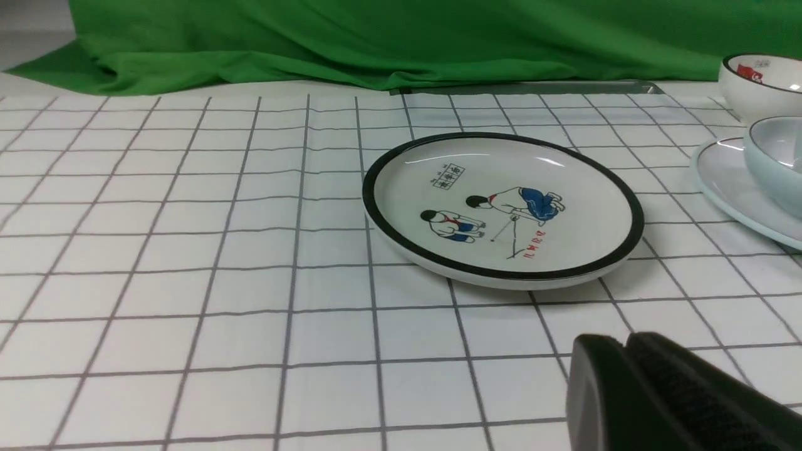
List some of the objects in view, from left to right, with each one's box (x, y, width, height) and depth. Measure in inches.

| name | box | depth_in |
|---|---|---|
| green cloth | [10, 0, 792, 95] | 22.5 |
| white plate with black rim | [363, 132, 281, 158] | 16.0 |
| light blue plate | [690, 138, 112, 112] | 17.9 |
| white bowl with black rim | [719, 54, 83, 71] | 20.6 |
| light blue bowl | [744, 117, 58, 101] | 17.4 |

